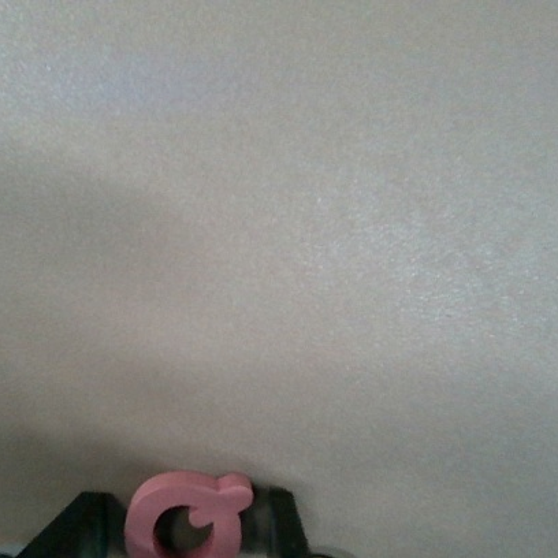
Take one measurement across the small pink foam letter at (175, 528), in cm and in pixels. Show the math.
Physical span ~ 3.2 cm
Edges: (125, 527), (239, 531)
Span in pixels = sqrt((239 - 125)**2 + (531 - 527)**2) = 114 px
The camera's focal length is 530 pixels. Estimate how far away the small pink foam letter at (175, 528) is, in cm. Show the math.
Distance = focal length * physical span / span in pixels = 530 * 3.2 / 114 = 14.9 cm
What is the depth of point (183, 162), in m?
0.135
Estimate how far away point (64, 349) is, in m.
0.141
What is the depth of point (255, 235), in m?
0.139
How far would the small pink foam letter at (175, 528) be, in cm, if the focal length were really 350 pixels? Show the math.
Distance = focal length * physical span / span in pixels = 350 * 3.2 / 114 = 9.8 cm
